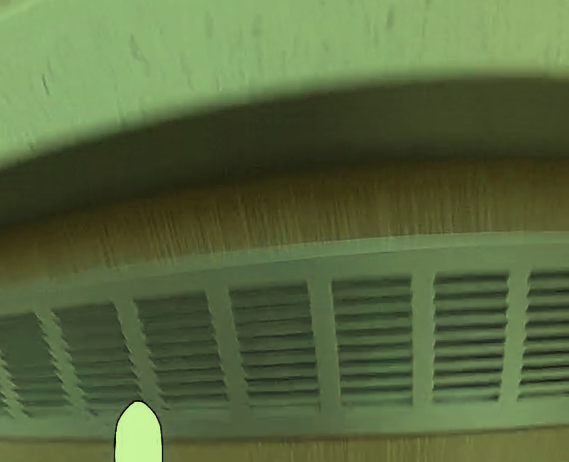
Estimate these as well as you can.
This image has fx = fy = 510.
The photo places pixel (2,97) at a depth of 14.8 centimeters.
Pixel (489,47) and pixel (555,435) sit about 15.6 centimeters from each other.
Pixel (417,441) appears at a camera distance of 19.8 centimeters.
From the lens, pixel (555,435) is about 19.1 centimeters away.
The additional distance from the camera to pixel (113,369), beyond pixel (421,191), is 2.8 centimeters.
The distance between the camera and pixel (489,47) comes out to 13.5 centimeters.
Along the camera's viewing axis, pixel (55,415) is 21.2 centimeters out.
